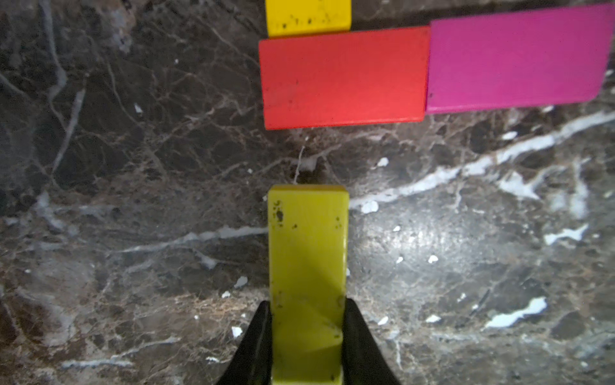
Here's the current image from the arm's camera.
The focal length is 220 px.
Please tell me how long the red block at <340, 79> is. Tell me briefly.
Looks like 5.9 centimeters.
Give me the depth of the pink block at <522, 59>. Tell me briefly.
7.5 centimeters from the camera.
